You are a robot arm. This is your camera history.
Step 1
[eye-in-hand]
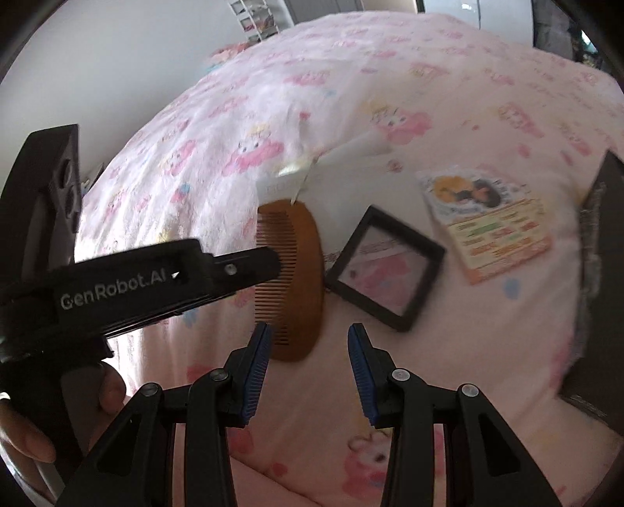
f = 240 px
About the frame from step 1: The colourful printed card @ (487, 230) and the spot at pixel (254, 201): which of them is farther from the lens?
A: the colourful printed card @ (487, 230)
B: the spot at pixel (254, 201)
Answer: B
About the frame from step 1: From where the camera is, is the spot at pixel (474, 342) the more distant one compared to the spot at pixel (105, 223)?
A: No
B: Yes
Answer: A
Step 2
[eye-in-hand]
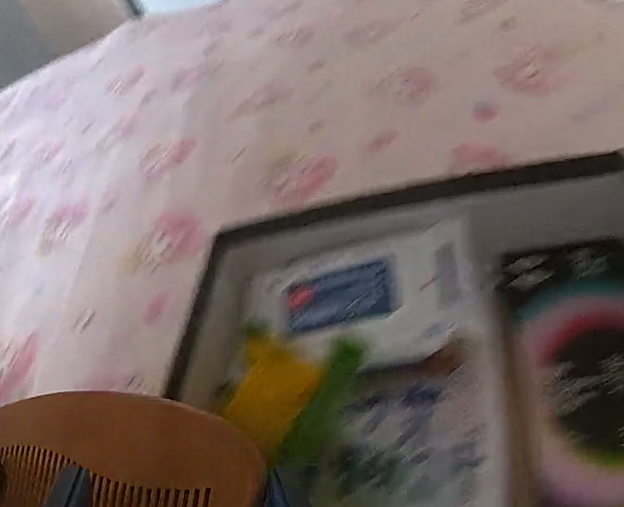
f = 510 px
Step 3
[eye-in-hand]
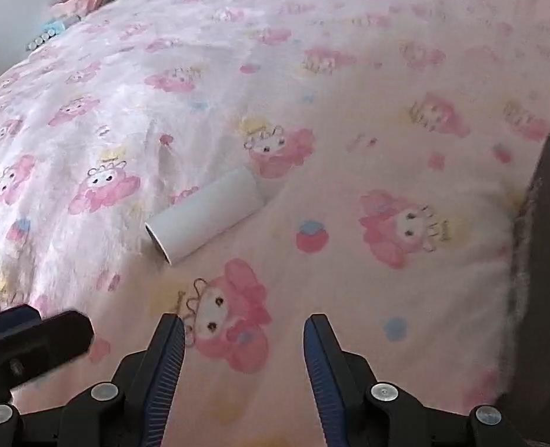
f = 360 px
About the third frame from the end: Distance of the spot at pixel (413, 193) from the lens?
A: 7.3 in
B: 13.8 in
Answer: A
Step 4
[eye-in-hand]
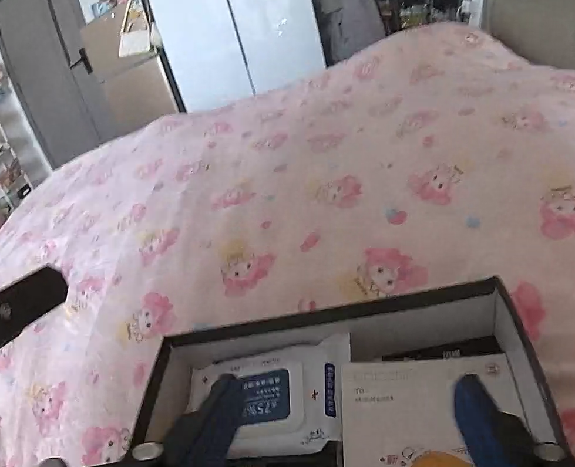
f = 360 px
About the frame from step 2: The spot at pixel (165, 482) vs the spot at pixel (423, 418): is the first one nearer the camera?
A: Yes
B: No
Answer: A
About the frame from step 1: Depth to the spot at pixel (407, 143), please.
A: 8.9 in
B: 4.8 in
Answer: A
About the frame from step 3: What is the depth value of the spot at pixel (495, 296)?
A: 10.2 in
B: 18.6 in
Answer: A
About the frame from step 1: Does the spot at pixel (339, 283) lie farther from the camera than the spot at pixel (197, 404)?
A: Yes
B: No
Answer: A
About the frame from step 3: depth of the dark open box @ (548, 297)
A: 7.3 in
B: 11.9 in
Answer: A
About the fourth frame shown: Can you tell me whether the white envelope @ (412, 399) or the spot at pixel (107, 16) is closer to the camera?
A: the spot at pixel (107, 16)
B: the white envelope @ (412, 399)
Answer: B
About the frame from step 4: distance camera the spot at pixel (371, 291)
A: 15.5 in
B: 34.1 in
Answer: A
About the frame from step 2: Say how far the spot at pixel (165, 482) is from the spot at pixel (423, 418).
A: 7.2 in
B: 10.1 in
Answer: A
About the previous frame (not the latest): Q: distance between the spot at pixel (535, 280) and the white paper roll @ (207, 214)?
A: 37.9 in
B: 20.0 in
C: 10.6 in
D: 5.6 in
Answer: C
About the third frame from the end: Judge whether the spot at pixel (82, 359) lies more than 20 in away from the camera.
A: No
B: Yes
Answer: A
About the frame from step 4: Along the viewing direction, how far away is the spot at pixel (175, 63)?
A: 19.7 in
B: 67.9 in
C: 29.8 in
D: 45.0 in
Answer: B
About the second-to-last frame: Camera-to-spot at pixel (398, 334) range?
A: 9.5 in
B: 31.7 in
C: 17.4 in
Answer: A
